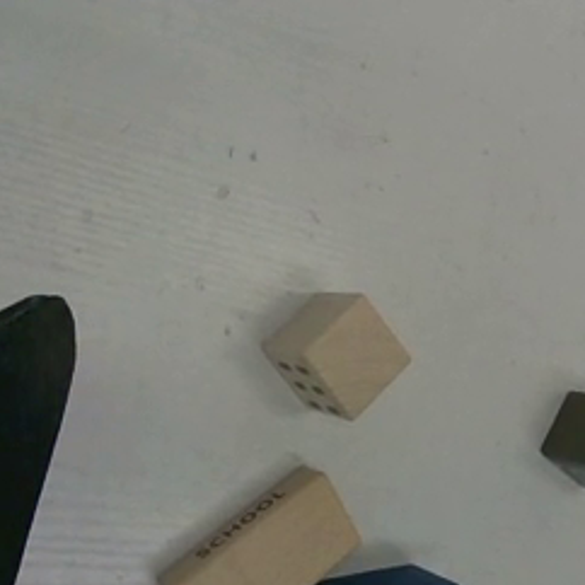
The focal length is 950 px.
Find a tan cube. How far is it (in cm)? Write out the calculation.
Location: (337, 351)
Edges: (297, 310), (377, 394)
Apparent size = √((377 - 297)² + (394 - 310)²) = 116 px
Physical size ≈ 3.9 cm
Depth = focal length · physical size / apparent size = 950 · 3.9 / 116 = 31.9 cm
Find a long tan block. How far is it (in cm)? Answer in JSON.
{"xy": [250, 569], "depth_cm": 29.2}
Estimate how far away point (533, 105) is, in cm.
38.3
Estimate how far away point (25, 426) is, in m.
0.131
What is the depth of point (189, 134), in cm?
30.6
